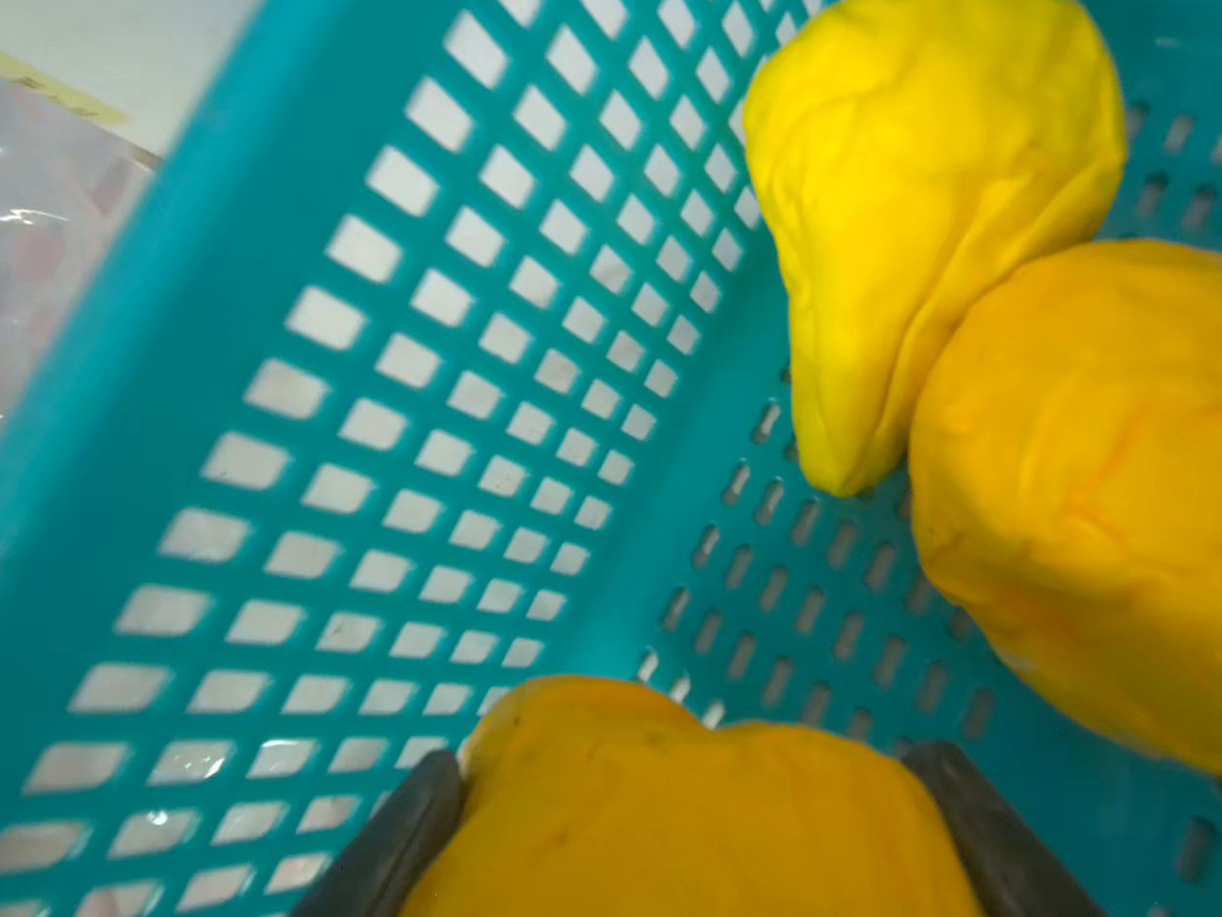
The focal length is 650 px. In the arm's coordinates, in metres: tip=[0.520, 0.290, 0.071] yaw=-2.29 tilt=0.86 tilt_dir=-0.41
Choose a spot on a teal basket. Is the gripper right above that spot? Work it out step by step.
Teal basket: at (391, 460)
Where the gripper would land: (765, 748)
Gap right in the image ≈ -0.045 m
Gap up in the image ≈ 0.044 m
Image right, in the arm's axes = (cos(yaw), sin(yaw)) = (cos(-2.29), sin(-2.29)) = (-0.659, -0.752)
Image up, in the arm's axes = (-sin(yaw), cos(yaw)) = (0.752, -0.659)
Move = gap right * image right + gap up * image up = -0.045 * (-0.659, -0.752) + 0.044 * (0.752, -0.659) = (0.063, 0.005) m
Goal = tip + move = (0.520, 0.290) + (0.063, 0.005) = (0.583, 0.295) m
Distance to move = sqrt(0.063^2 + 0.005^2) = 0.063 m
Lined up (within 0.02 m)? 0.063 >= 0.02, so no
